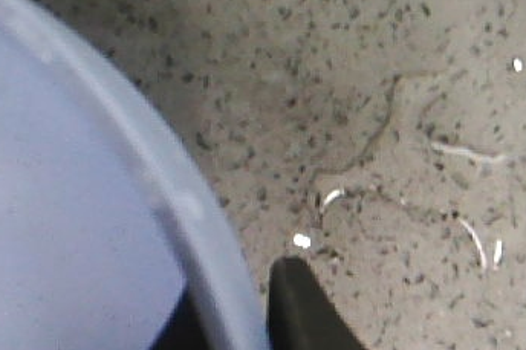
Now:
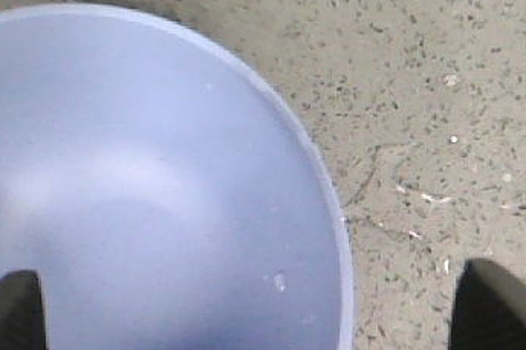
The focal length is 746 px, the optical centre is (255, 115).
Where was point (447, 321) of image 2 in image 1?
[493, 341]
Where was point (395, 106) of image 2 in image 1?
[425, 10]
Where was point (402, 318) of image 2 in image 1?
[429, 337]
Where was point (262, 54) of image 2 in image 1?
out of view
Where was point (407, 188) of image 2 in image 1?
[441, 143]
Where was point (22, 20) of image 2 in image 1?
out of view
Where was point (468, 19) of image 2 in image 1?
out of view
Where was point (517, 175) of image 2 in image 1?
out of view
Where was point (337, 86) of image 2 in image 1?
out of view
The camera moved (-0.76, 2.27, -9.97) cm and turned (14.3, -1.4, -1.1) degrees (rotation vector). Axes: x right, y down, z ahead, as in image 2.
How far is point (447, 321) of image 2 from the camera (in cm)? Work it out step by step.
In image 1: (493, 341)
Lens distortion: small
Corrected for the turn = (493, 341) rotated by (-14.3, 1.4, 1.1) degrees = (536, 575)
Shift in y = 575 - 321 = 254 px
Pixels from centre = 575 - 115 = 460 px
Depth = (focal length * move down - pixels from centre * move ahead) / shift = (746 * 2.27 - 460 * (-9.97)) / 254 = (1693.42 - (-4586.2)) / 254 = 6279.62 / 254 = 24.7 cm
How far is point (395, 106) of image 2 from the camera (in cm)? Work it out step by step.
In image 1: (425, 10)
Lens distortion: small
Corrected for the turn = (425, 10) rotated by (-14.3, 1.4, 1.1) degrees = (444, 201)
Shift in y = 201 - 106 = 95 px
Pixels from centre = 201 - 115 = 86 px
Depth = (focal length * move down - pixels from centre * move ahead) / shift = (746 * 2.27 - 86 * (-9.97)) / 95 = (1693.42 - (-857.42)) / 95 = 2550.84 / 95 = 26.9 cm
